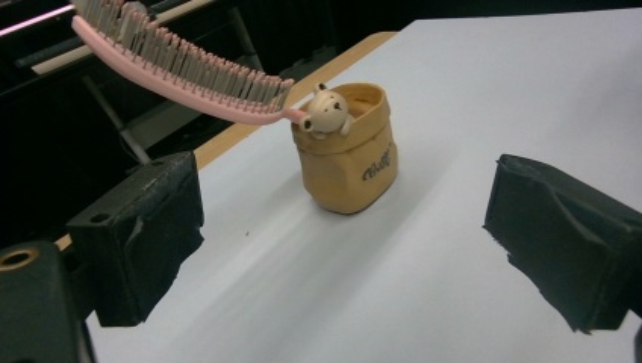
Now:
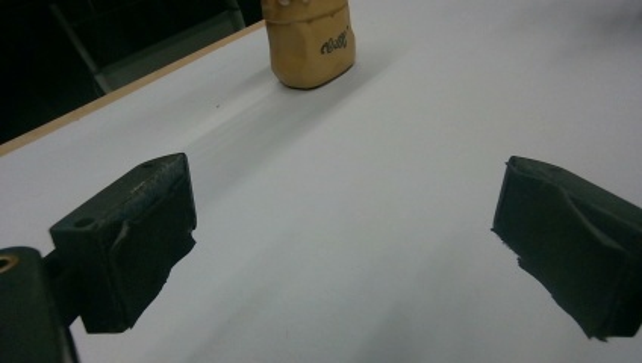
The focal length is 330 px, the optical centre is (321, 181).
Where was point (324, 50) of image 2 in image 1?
[367, 176]
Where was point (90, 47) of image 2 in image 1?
[116, 106]
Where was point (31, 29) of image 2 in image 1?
[63, 96]
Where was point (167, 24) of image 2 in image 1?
hidden
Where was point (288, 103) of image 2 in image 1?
[328, 235]
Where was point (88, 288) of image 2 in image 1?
on the gripper
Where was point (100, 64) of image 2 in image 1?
[127, 120]
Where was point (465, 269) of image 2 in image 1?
out of view
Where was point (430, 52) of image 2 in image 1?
[486, 155]
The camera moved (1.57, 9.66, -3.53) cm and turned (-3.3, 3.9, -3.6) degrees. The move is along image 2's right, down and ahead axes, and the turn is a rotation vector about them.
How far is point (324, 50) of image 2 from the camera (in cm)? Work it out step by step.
In image 1: (367, 176)
Lens distortion: small
Corrected for the turn = (367, 176) rotated by (3.3, -3.9, 3.6) degrees = (345, 159)
Parallax in y = 159 - 50 = 109 px
Pixels from centre = 159 - 181 = -22 px
Depth = (focal length · move down - pixels from centre · move ahead) / parallax = (330 · 9.66 - (-22) · (-3.53)) / 109 = (3187.8 - 77.66) / 109 = 3110.14 / 109 = 28.5 cm
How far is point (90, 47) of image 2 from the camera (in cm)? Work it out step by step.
In image 1: (116, 106)
Lens distortion: small
Corrected for the turn = (116, 106) rotated by (3.3, -3.9, 3.6) degrees = (86, 67)
Parallax in y = 67 - 47 = 20 px
Pixels from centre = 67 - 181 = -114 px
Depth = (focal length · move down - pixels from centre · move ahead) / parallax = (330 · 9.66 - (-114) · (-3.53)) / 20 = (3187.8 - 402.42) / 20 = 2785.38 / 20 = 139.3 cm
